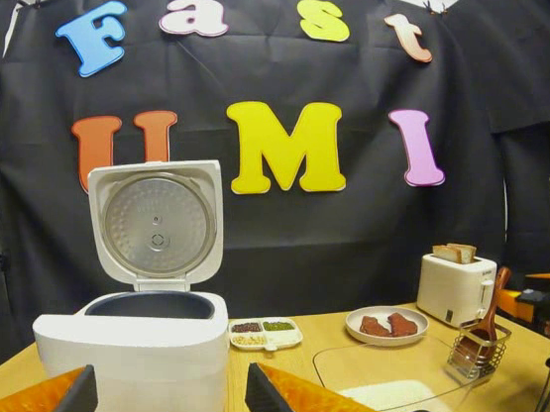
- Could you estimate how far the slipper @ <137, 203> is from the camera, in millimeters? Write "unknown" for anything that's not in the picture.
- unknown
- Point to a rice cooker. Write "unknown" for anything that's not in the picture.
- <135, 358>
